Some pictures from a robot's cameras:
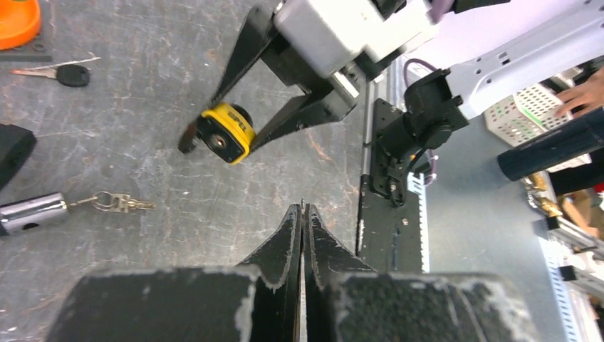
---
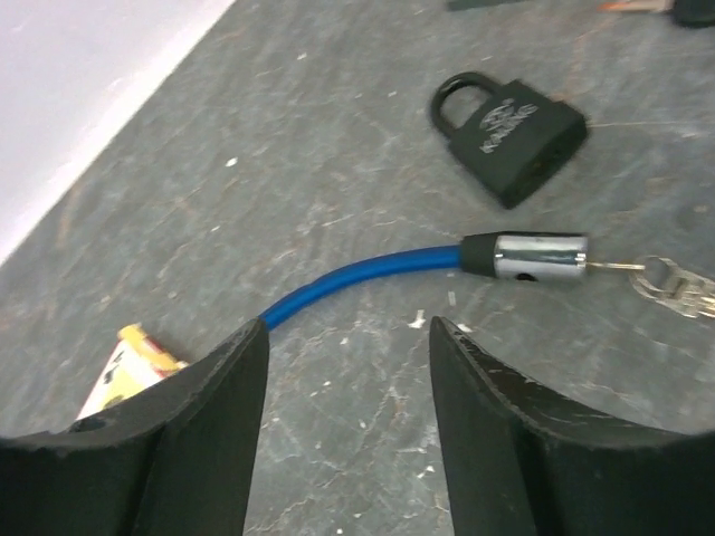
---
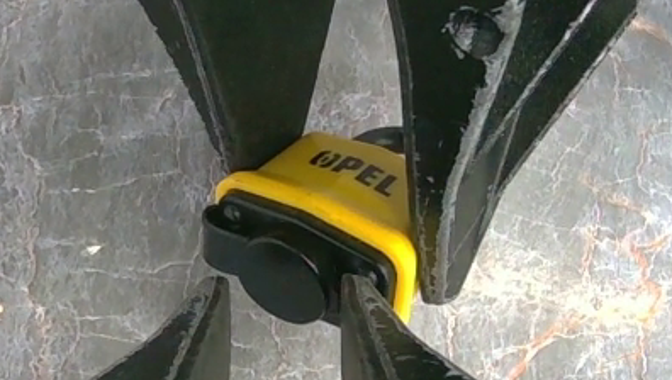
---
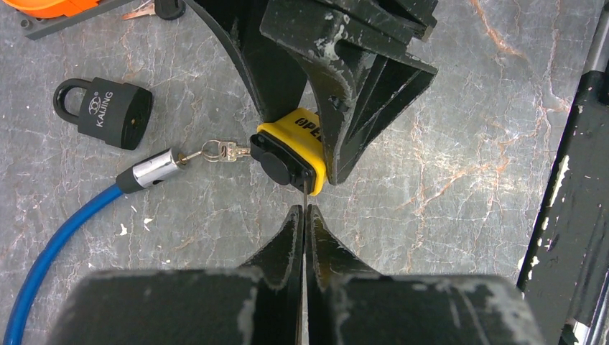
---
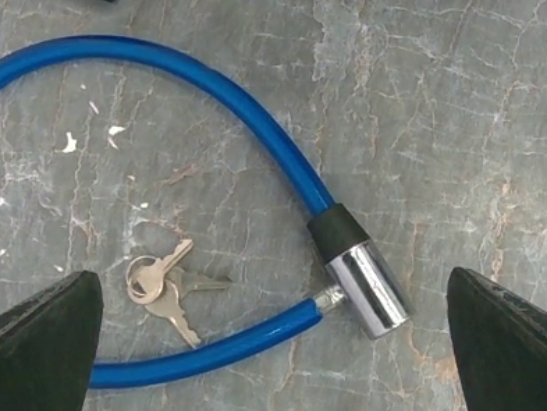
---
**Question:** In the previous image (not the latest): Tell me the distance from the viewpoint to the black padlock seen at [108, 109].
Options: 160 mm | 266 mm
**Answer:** 266 mm

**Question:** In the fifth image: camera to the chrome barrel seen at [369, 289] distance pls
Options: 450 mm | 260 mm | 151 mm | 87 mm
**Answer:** 260 mm

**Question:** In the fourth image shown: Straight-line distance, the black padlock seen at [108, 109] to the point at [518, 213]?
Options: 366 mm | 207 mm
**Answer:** 366 mm

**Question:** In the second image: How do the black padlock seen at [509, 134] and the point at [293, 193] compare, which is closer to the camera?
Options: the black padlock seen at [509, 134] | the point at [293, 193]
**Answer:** the black padlock seen at [509, 134]

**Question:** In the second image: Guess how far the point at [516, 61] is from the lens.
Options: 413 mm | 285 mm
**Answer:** 285 mm

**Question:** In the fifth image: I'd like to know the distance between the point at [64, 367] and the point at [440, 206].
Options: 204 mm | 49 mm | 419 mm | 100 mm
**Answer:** 204 mm

